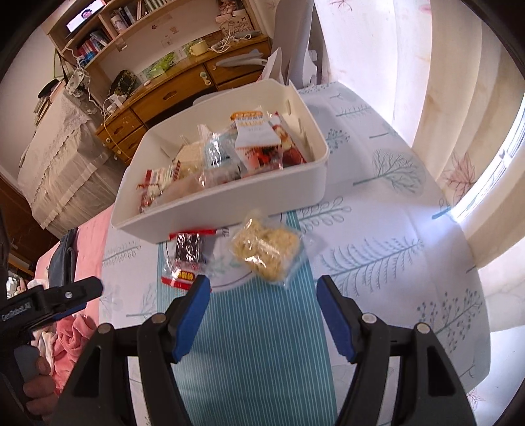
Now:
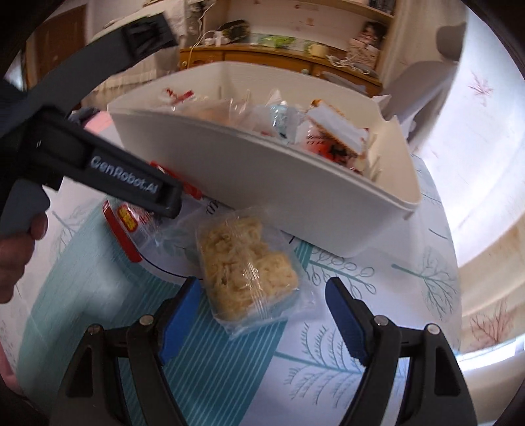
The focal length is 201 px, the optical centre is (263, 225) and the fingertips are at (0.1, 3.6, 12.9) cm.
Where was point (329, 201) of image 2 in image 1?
[280, 188]
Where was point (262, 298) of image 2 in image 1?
[284, 257]
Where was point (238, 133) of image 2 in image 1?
[211, 191]
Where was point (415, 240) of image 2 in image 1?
[361, 154]
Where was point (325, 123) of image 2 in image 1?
[249, 143]
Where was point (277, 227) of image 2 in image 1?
[267, 216]
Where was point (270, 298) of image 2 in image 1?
[288, 254]
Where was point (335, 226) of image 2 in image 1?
[294, 195]
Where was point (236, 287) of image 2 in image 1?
[268, 261]
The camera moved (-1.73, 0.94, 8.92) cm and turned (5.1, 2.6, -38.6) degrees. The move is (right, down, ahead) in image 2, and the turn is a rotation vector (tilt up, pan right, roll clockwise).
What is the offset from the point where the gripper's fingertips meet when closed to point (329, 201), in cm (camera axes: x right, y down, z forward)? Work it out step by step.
Same point in image 1: (280, 188)
Lens distortion: small
Without the rotation = (280, 188) rotated by (-5.1, -2.6, 38.6) degrees = (285, 220)
Parallax in x = 285 - 329 = -44 px
Pixels from centre = 285 - 263 = 22 px
Depth = (focal length * move right - pixels from centre * move ahead) / parallax = (201 * (-1.73) - 22 * 8.92) / (-44) = (-347.73 - 196.24) / (-44) = -543.97 / (-44) = 12.4 cm
Right of the camera ≈ 4.2 cm
Down from the camera ≈ -1.6 cm
Offset = (right, down, depth) - fingertips = (4.2, -1.6, 12.4) - (0.1, 3.6, 12.9) = (4.1, -5.2, -0.5) cm
Between the fingers? no
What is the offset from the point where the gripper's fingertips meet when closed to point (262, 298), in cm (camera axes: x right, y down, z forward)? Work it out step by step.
Same point in image 1: (284, 257)
Lens distortion: too large to triangulate
Depth by eye ≈ 11.5 cm
Right of the camera ≈ -0.1 cm
Down from the camera ≈ 4.4 cm
Offset = (right, down, depth) - fingertips = (-0.1, 4.4, 11.5) - (0.1, 3.6, 12.9) = (-0.2, 0.8, -1.4) cm
Between the fingers? yes
